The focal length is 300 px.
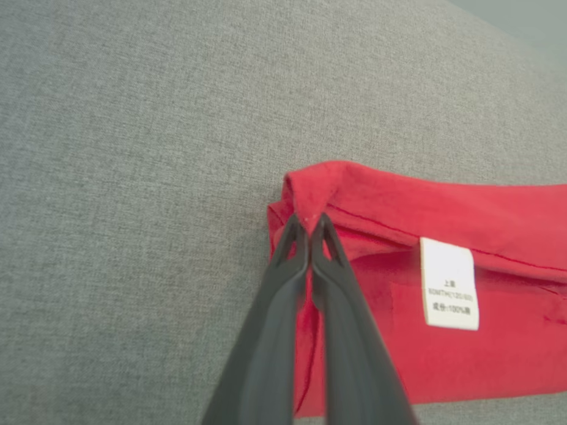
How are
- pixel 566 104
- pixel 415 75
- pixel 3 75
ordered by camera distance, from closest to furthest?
pixel 3 75
pixel 415 75
pixel 566 104

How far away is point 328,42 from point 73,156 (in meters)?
0.172

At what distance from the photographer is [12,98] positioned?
138 mm

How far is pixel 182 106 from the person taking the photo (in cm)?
15.9

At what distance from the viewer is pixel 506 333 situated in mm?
175

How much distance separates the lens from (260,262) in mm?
150

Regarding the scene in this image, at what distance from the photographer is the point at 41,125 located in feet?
0.453

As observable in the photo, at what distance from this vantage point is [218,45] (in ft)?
0.581

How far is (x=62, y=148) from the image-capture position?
5.43 inches

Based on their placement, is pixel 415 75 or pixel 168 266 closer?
pixel 168 266

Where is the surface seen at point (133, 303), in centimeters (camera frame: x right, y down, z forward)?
(-6.4, 3.9, 13.1)

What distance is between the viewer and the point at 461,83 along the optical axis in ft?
0.782

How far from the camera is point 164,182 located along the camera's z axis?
0.481 ft

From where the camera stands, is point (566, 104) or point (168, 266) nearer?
point (168, 266)

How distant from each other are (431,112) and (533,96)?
0.152m

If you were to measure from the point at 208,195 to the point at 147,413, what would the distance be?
0.097 metres

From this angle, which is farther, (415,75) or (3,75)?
(415,75)

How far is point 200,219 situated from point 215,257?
0.020 m

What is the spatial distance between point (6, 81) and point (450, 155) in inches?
10.34

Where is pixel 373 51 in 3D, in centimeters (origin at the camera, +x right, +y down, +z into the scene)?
(6.8, -12.2, 21.7)

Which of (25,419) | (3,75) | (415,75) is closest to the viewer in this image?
(25,419)

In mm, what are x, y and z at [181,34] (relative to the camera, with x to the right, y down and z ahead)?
(-59, -104, 172)

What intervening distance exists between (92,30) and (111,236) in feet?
0.370
